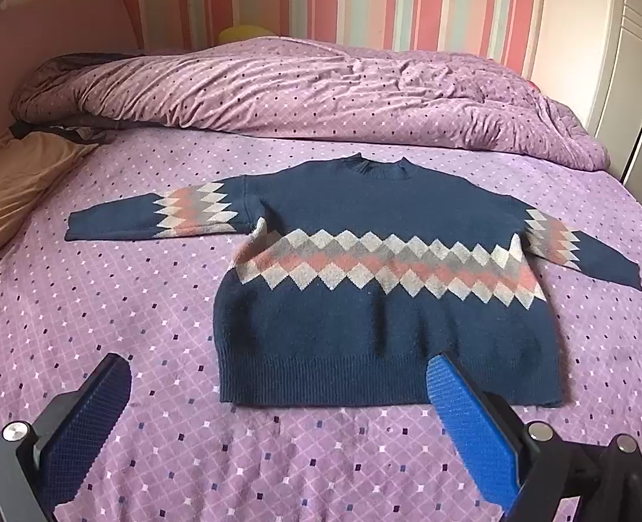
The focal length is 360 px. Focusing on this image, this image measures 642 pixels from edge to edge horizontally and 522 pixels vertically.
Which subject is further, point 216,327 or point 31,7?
point 31,7

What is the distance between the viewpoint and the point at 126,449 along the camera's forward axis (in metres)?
0.34

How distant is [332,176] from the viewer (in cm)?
78.5

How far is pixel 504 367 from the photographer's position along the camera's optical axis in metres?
0.45

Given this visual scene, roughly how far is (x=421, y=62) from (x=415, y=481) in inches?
47.21

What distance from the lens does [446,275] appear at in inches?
23.44

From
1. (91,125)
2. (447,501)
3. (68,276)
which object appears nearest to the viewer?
(447,501)

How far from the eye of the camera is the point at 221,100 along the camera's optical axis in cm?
89.4

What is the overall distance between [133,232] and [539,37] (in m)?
2.10

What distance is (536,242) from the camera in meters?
0.67

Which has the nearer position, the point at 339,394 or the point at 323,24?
the point at 339,394

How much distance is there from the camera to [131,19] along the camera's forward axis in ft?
4.79

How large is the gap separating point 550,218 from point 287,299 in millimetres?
678

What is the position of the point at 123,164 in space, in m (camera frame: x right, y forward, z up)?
(-0.510, 0.822, 0.253)

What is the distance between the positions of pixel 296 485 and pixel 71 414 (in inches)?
13.91

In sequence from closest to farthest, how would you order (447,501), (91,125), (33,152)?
(447,501) → (33,152) → (91,125)

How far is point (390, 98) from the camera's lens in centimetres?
95.1

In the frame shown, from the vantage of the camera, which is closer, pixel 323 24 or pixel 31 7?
pixel 31 7

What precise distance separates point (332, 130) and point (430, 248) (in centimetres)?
46.0

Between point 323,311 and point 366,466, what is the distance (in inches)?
8.93

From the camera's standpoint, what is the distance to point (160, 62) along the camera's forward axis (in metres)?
0.93

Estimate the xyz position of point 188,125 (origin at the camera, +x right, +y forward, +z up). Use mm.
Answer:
(-374, 941, 390)

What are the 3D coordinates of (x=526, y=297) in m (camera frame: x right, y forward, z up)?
(0.364, 0.564, -0.065)
